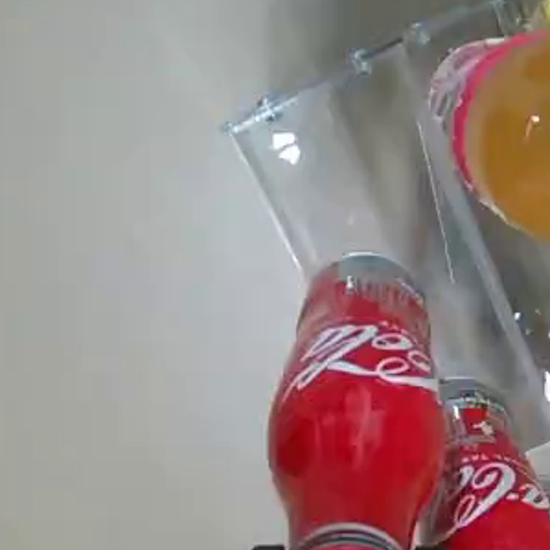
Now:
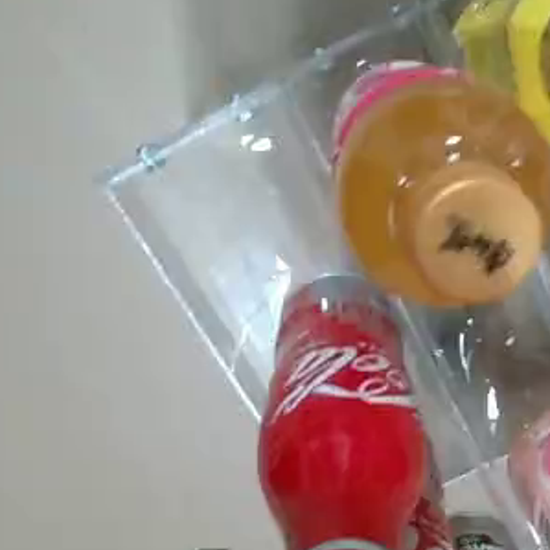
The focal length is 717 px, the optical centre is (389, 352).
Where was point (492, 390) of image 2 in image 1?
[547, 373]
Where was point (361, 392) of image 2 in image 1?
moved
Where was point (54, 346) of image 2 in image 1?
[124, 313]
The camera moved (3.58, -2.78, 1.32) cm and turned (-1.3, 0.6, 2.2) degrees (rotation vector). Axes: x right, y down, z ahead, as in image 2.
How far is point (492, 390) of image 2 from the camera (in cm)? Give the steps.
Same point in image 1: (547, 373)
Lens distortion: small
Corrected for the turn = (547, 373) rotated by (1.3, -0.6, -2.2) degrees = (539, 351)
Disparity in x = 539 - 492 = 47 px
Pixels from centre = 539 - 389 = 150 px
Depth = (focal length × move right - pixels from centre × move ahead) / disparity = (717 × 3.58 - 150 × 1.32) / 47 = (2566.86 - 198) / 47 = 2368.86 / 47 = 50.4 cm
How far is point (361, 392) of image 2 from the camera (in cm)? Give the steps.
Same point in image 1: it moved, so can't triangulate
Depth ≈ 21.0 cm
